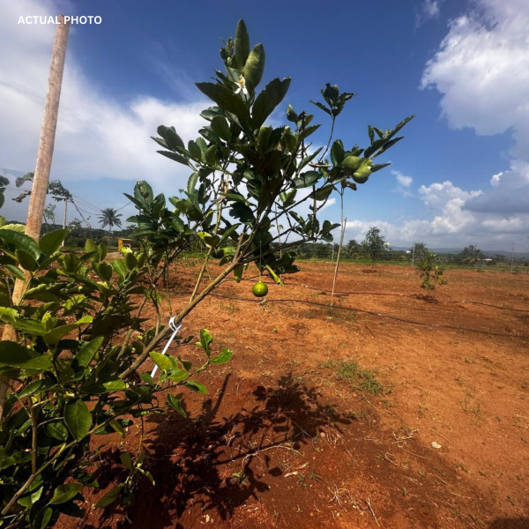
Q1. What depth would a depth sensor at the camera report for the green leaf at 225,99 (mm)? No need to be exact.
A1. Close to 483 millimetres.

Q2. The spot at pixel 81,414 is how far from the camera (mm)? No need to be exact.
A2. Roughly 474 millimetres.

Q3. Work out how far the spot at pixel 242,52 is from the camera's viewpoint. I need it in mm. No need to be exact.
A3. The depth is 521 millimetres.

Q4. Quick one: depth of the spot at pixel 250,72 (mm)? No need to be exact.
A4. The spot at pixel 250,72 sits about 505 millimetres away.

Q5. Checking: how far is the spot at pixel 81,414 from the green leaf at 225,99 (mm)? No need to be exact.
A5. About 518 millimetres apart.

